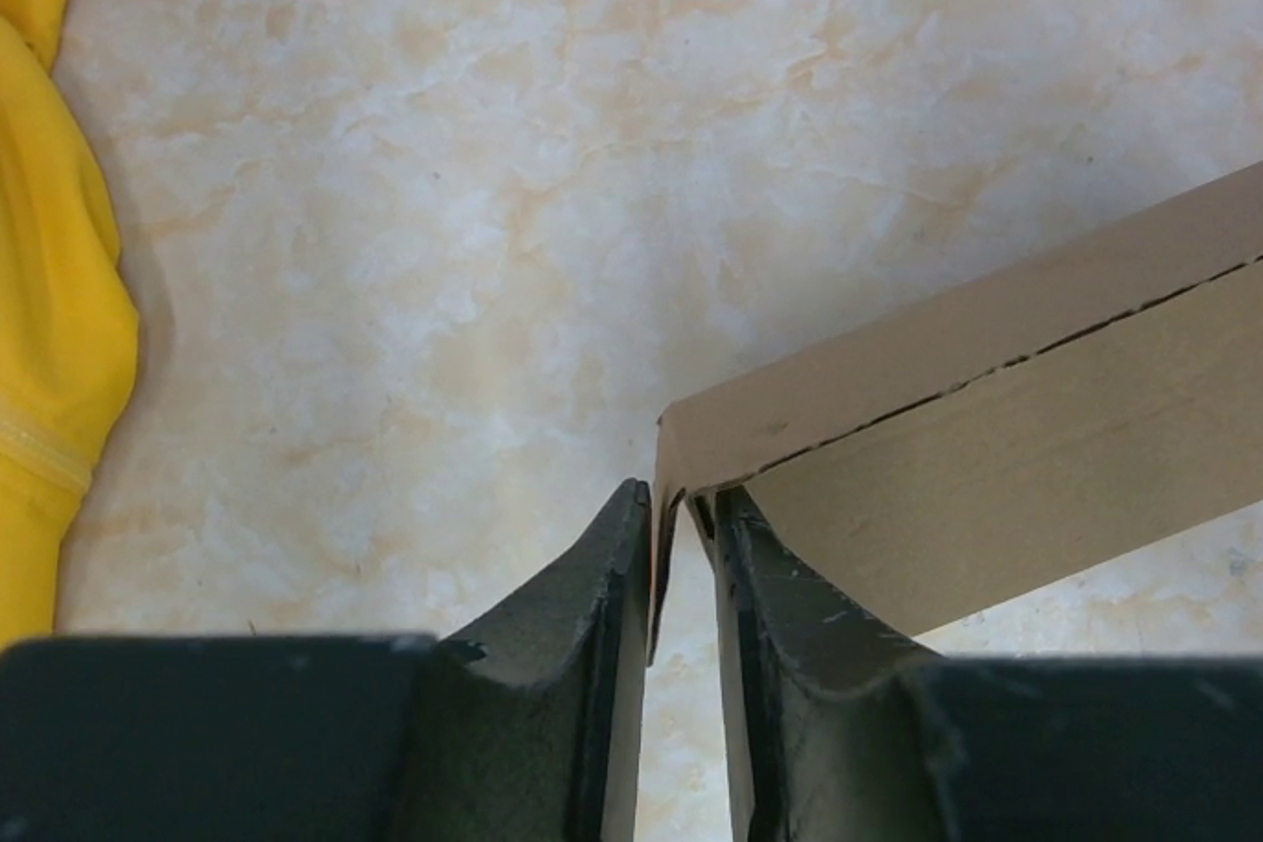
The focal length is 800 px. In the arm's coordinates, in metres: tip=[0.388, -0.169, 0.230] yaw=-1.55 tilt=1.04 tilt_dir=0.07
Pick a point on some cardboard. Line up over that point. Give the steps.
Cardboard: pixel (1192, 362)
Where the gripper would land: (715, 524)
Gap right in the image ~ 0.103 m
Gap up in the image ~ 0.030 m
Image right, in the arm's axes = (cos(yaw), sin(yaw)) = (cos(-1.55), sin(-1.55)) = (0.021, -1.000)
Image up, in the arm's axes = (-sin(yaw), cos(yaw)) = (1.000, 0.021)
Move = gap right * image right + gap up * image up = 0.103 * (0.021, -1.000) + 0.030 * (1.000, 0.021) = (0.032, -0.102) m
Goal = tip + move = (0.388, -0.169) + (0.032, -0.102) = (0.420, -0.271) m
Distance to move = sqrt(0.032**2 + (-0.102)**2) = 0.107 m
Already lined up (within 0.02 m)? 0.107 >= 0.02, so no
